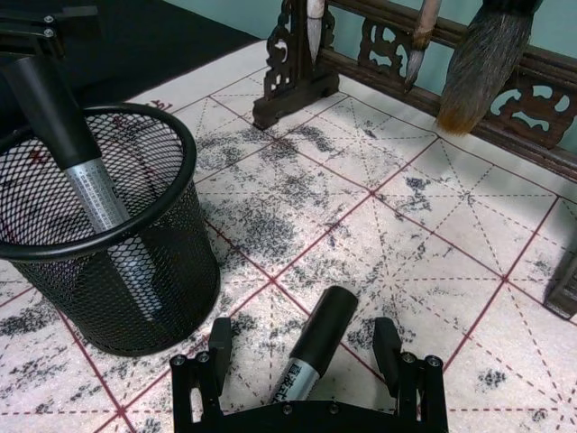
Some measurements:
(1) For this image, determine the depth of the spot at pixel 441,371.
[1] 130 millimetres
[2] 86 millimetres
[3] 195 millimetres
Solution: [1]
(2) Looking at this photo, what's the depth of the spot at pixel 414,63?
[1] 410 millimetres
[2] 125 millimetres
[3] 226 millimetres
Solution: [3]
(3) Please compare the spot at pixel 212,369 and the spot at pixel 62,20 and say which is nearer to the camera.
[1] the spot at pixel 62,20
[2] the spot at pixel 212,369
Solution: [2]
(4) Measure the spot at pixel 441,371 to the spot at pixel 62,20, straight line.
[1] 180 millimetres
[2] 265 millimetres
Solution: [2]
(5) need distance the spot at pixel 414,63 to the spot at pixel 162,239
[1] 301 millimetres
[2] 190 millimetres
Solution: [2]
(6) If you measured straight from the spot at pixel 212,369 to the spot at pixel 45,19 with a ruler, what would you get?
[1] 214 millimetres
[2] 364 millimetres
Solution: [1]
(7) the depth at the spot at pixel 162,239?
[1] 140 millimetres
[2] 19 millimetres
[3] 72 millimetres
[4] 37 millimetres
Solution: [1]
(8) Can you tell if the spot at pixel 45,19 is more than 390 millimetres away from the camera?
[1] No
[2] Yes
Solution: [1]
